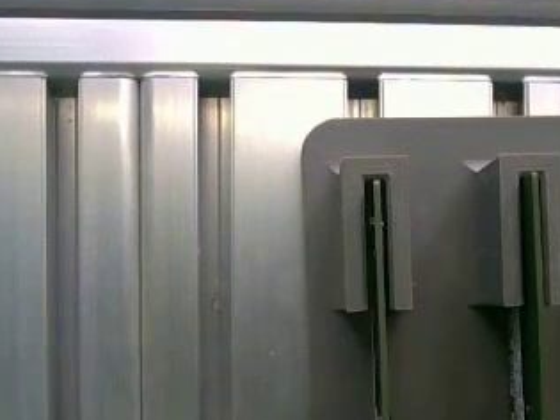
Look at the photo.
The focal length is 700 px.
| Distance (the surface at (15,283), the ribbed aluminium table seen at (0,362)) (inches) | 0.8 |
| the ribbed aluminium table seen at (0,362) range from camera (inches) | 7.4 |
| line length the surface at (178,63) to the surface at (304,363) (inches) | 3.4 |
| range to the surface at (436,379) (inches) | 6.9 |
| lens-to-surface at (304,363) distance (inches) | 7.2 |
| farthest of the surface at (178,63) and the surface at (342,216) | surface at (178,63) |
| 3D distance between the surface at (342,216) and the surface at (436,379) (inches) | 2.0 |
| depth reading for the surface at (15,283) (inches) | 7.5 |
